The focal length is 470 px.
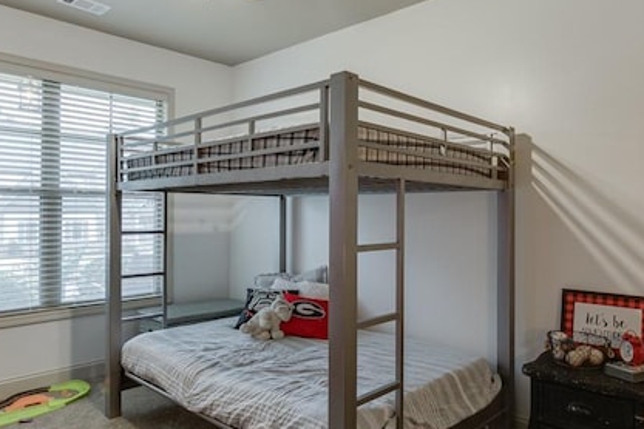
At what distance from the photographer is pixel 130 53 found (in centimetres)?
385

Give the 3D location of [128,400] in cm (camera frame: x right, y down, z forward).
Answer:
(-132, 128, 326)

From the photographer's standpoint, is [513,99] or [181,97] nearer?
[513,99]

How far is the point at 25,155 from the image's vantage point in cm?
339

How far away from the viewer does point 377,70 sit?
11.1 ft

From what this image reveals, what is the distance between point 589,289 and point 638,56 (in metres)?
1.18

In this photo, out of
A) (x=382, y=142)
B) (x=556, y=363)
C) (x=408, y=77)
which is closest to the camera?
(x=382, y=142)

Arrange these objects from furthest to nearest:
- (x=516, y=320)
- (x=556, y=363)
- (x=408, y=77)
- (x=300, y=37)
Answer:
(x=300, y=37), (x=408, y=77), (x=516, y=320), (x=556, y=363)

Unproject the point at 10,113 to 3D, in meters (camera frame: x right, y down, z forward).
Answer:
(-2.17, -0.70, 3.31)

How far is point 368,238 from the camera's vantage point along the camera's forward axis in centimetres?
340

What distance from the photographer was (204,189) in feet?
9.83

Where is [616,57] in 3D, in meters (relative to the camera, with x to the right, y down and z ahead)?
(1.48, -0.79, 2.36)

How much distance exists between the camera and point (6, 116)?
10.8 feet

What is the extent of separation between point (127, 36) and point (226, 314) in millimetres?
2350

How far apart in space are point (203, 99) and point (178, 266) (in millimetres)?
1530

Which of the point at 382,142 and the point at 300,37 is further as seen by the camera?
the point at 300,37

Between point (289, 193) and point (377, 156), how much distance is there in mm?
1952

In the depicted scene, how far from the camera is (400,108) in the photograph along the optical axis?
3317 millimetres

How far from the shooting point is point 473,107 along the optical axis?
9.50 feet

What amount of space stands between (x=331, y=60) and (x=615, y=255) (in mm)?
2383

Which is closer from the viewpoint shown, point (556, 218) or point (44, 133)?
point (556, 218)

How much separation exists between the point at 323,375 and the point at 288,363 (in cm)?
27

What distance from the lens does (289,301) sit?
3130 mm
